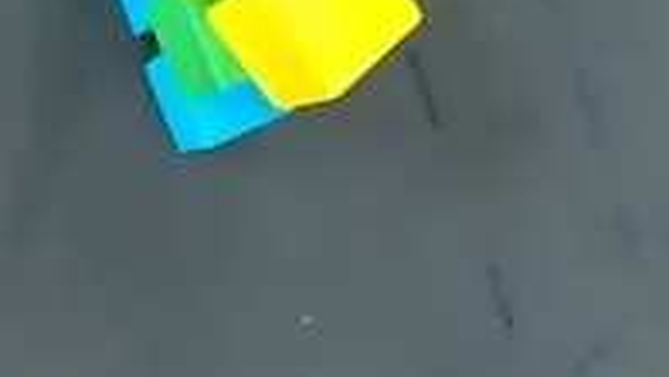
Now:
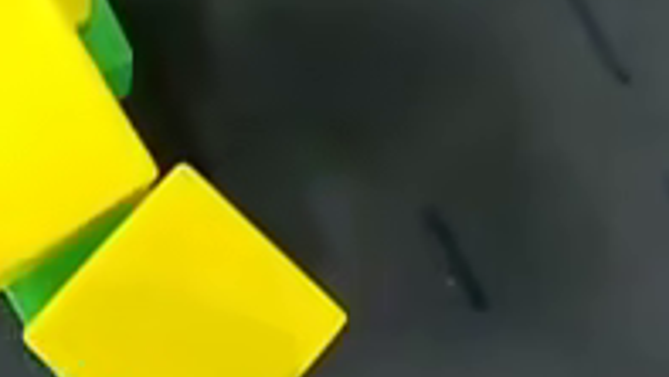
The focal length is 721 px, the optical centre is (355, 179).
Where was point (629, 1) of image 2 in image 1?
out of view
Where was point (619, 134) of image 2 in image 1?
[543, 30]
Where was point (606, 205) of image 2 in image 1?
[528, 79]
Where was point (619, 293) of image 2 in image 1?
[533, 147]
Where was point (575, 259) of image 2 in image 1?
[503, 112]
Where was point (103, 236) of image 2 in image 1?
out of view
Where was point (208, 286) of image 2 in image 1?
out of view
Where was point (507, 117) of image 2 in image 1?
out of view
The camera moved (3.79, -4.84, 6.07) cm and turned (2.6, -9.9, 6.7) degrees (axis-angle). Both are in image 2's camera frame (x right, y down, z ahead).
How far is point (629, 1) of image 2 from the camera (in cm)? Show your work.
Same point in image 1: out of view, so can't triangulate
Estimated depth ≈ 23.0 cm
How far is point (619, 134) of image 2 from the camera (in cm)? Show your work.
Same point in image 1: (543, 30)
Lens distortion: too large to triangulate
Estimated depth ≈ 22.2 cm
